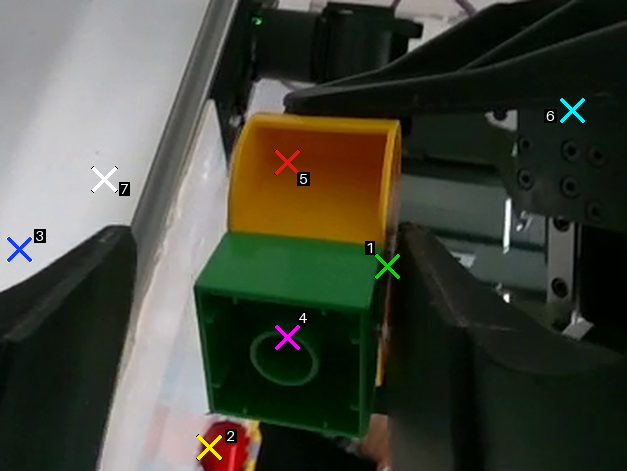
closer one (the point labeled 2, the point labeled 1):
The point labeled 1.
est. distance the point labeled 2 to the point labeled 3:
0.471 m.
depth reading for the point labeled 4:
0.132 m.
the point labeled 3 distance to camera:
0.279 m.
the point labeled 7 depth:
0.353 m.
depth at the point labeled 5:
0.141 m.
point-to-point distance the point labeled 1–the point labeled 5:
0.029 m.
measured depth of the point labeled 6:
0.182 m.
